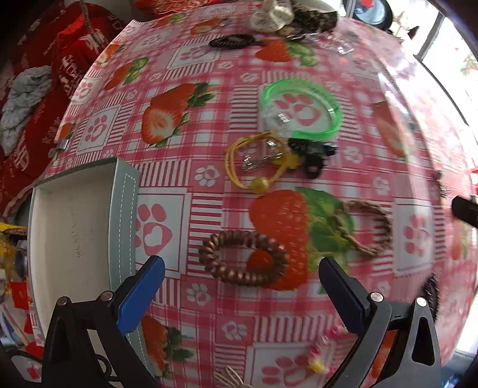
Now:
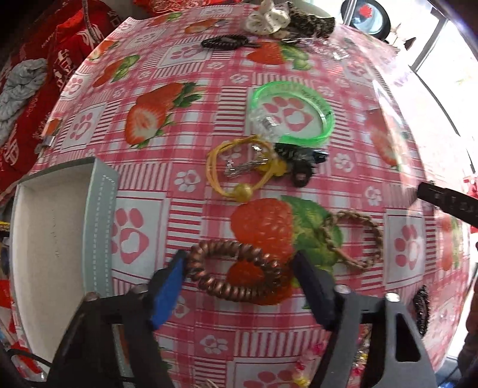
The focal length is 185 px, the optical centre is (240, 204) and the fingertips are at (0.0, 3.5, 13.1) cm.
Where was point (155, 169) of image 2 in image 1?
[175, 166]
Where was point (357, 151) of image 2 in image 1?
[365, 143]
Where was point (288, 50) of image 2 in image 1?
[294, 46]
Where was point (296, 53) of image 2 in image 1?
[302, 50]
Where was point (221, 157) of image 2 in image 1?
[237, 152]
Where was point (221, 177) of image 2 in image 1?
[239, 171]
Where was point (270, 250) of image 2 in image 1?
[287, 238]
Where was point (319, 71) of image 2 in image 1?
[325, 66]
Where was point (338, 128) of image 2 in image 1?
[347, 122]
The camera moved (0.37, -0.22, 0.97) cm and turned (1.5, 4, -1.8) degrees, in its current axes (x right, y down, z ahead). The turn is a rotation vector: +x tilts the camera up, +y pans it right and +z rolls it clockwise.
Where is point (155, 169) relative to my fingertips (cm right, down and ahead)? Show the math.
Same point in image 1: (175, 166)
Lens distortion: small
Corrected for the turn = (175, 166) rotated by (-1.5, -4, 1.8) degrees = (162, 168)
Disparity in x = 162 - 155 = 7 px, too small to triangulate
Depth by eye ~ 13.9 cm
Right of the camera ~ -7.0 cm
Down from the camera ~ -2.8 cm
From the fingertips = (right, down, depth) - fingertips = (-7.0, -2.8, 13.9) - (0.0, 3.5, 13.1) = (-7.0, -6.3, 0.8) cm
Between the fingers? no
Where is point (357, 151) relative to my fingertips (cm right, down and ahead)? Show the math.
Same point in image 1: (365, 143)
Lens distortion: too large to triangulate
Depth by eye ~ 14.3 cm
Right of the camera ~ 10.9 cm
Down from the camera ~ -5.0 cm
From the fingertips = (right, down, depth) - fingertips = (10.9, -5.0, 14.3) - (0.0, 3.5, 13.1) = (10.9, -8.5, 1.2) cm
Between the fingers? no
